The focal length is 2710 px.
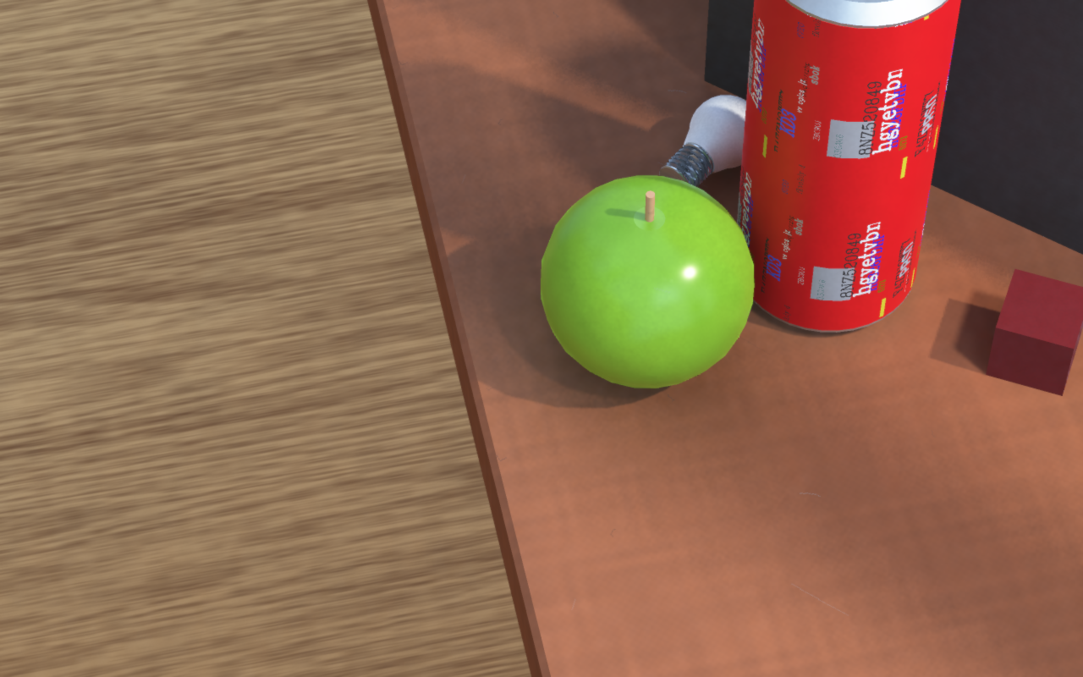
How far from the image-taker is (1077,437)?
75.8cm

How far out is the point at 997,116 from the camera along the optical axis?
30.55 inches

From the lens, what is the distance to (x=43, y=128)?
6.069ft

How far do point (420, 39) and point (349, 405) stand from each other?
2.852ft

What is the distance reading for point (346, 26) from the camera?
1.905 meters

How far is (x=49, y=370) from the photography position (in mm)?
1725

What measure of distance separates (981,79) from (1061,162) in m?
0.034

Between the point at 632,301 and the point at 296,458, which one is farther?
the point at 296,458

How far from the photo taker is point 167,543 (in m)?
1.645

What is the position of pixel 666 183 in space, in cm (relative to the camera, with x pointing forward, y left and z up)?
(74.8, -3.4, 4.3)

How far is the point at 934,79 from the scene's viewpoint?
0.704 m

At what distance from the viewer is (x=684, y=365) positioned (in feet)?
2.432

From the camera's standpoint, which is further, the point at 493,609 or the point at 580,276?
the point at 493,609

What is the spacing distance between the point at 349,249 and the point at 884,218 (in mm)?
1068

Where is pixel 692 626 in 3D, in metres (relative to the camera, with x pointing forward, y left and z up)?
(0.722, -0.040, -0.077)

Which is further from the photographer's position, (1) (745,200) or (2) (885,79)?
(1) (745,200)

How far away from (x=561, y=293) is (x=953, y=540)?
0.414ft
